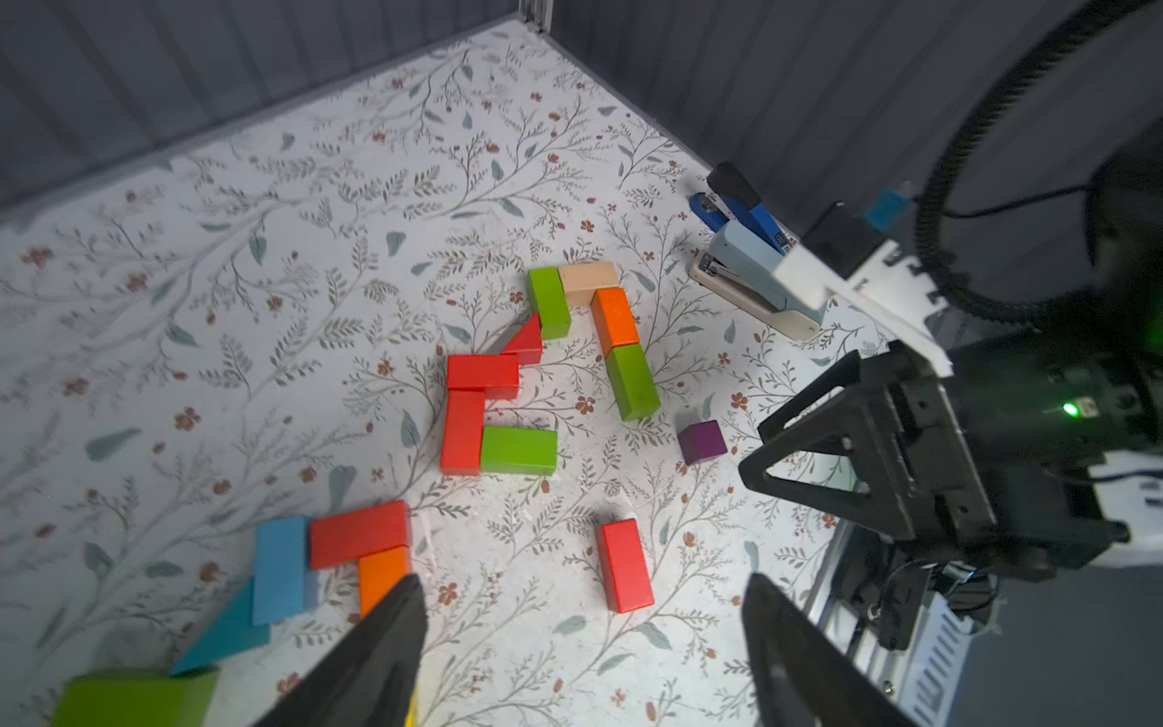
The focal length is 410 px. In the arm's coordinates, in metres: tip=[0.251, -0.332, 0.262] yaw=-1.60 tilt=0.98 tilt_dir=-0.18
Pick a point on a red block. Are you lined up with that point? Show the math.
Red block: pixel (619, 543)
Going straight down, the gripper lands at: (512, 595)
Error right in the picture ≈ 0.077 m
Error up in the picture ≈ 0.032 m
Picture right, in the arm's axes = (cos(yaw), sin(yaw)) = (cos(-1.60), sin(-1.60)) = (-0.029, -1.000)
Picture up, in the arm's axes = (-sin(yaw), cos(yaw)) = (1.000, -0.029)
Move = error right × picture right + error up × picture up = 0.077 × (-0.029, -1.000) + 0.032 × (1.000, -0.029) = (0.030, -0.078) m
New position = tip + move = (0.251, -0.332) + (0.030, -0.078) = (0.281, -0.410) m
Length of the move = √(0.030² + (-0.078)²) = 0.084 m
Lined up (within 0.02 m)? 0.084 ≥ 0.02, so no
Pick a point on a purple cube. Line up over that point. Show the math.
Purple cube: pixel (700, 440)
Going straight down, the gripper lands at: (512, 595)
Error right in the picture ≈ 0.154 m
Error up in the picture ≈ 0.113 m
Picture right, in the arm's axes = (cos(yaw), sin(yaw)) = (cos(-1.60), sin(-1.60)) = (-0.029, -1.000)
Picture up, in the arm's axes = (-sin(yaw), cos(yaw)) = (1.000, -0.029)
Move = error right × picture right + error up × picture up = 0.154 × (-0.029, -1.000) + 0.113 × (1.000, -0.029) = (0.109, -0.157) m
New position = tip + move = (0.251, -0.332) + (0.109, -0.157) = (0.360, -0.489) m
Length of the move = √(0.109² + (-0.157)²) = 0.191 m
Lined up before the move (within 0.02 m)? 0.191 ≥ 0.02, so no
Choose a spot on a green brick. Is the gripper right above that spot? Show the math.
Green brick: pixel (515, 450)
Going straight down, the gripper lands at: (512, 595)
Error right in the picture ≈ -0.008 m
Error up in the picture ≈ 0.095 m
Picture right, in the arm's axes = (cos(yaw), sin(yaw)) = (cos(-1.60), sin(-1.60)) = (-0.029, -1.000)
Picture up, in the arm's axes = (-sin(yaw), cos(yaw)) = (1.000, -0.029)
Move = error right × picture right + error up × picture up = -0.008 × (-0.029, -1.000) + 0.095 × (1.000, -0.029) = (0.095, 0.005) m
New position = tip + move = (0.251, -0.332) + (0.095, 0.005) = (0.346, -0.327) m
Length of the move = √(0.095² + 0.005²) = 0.095 m
Lined up (within 0.02 m)? 0.095 ≥ 0.02, so no
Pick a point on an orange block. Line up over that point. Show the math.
Orange block: pixel (611, 306)
Going straight down, the gripper lands at: (512, 595)
Error right in the picture ≈ 0.076 m
Error up in the picture ≈ 0.234 m
Picture right, in the arm's axes = (cos(yaw), sin(yaw)) = (cos(-1.60), sin(-1.60)) = (-0.029, -1.000)
Picture up, in the arm's axes = (-sin(yaw), cos(yaw)) = (1.000, -0.029)
Move = error right × picture right + error up × picture up = 0.076 × (-0.029, -1.000) + 0.234 × (1.000, -0.029) = (0.232, -0.083) m
New position = tip + move = (0.251, -0.332) + (0.232, -0.083) = (0.483, -0.415) m
Length of the move = √(0.232² + (-0.083)²) = 0.246 m
Lined up before the move (within 0.02 m)? 0.246 ≥ 0.02, so no
